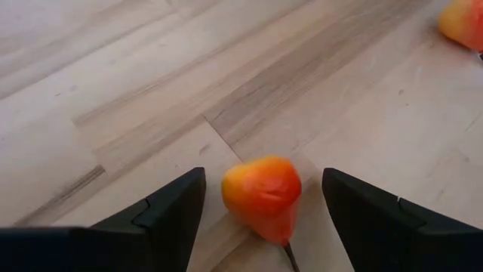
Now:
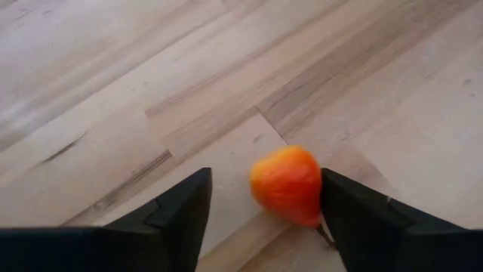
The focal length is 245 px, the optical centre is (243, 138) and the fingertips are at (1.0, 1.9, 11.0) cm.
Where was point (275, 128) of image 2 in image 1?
[223, 138]
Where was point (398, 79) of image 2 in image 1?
[343, 88]
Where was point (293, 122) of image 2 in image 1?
[242, 130]
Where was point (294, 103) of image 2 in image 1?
[243, 111]
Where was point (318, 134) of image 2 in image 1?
[269, 143]
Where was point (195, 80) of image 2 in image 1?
[134, 85]
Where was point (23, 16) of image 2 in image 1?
out of view
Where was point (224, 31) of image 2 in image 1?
[169, 32]
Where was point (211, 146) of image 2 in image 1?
[152, 158]
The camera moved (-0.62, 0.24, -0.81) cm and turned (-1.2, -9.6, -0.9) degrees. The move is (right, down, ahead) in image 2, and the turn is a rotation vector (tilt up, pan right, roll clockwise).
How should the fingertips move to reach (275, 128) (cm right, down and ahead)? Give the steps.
In image 1: (223, 138)
Lens distortion: small
Without the rotation = (223, 138) rotated by (1.2, 9.6, 0.9) degrees = (264, 133)
Shift in x = 264 - 275 = -11 px
Pixels from centre = 264 - 243 = 21 px
Depth = (focal length * move right - pixels from centre * move ahead) / shift = (245 * (-0.62) - 21 * (-0.81)) / (-11) = (-151.9 - (-17.01)) / (-11) = -134.89 / (-11) = 12.3 cm
Right of the camera = (x - centre x) * depth / focal length = (275 - 243) * 12.3 / 245 = 1.6 cm
Down from the camera = (y - centre y) * depth / focal length = (128 - 138) * 12.3 / 245 = -0.5 cm
From the fingertips = (right, down, depth) - fingertips = (1.6, -0.5, 12.3) - (1.0, 1.9, 11.0) = (0.6, -2.4, 1.3) cm
Between the fingers? no
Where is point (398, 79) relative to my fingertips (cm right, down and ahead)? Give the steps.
In image 1: (343, 88)
Lens distortion: small
Without the rotation = (343, 88) rotated by (1.2, 9.6, 0.9) degrees = (396, 80)
Shift in x = 396 - 398 = -2 px, too small to triangulate
Estimated depth ~ 13.2 cm
Right of the camera = (x - centre x) * depth / focal length = (398 - 243) * 13.2 / 245 = 8.4 cm
Down from the camera = (y - centre y) * depth / focal length = (79 - 138) * 13.2 / 245 = -3.2 cm
From the fingertips = (right, down, depth) - fingertips = (8.4, -3.2, 13.2) - (1.0, 1.9, 11.0) = (7.4, -5.1, 2.2) cm
Between the fingers? no
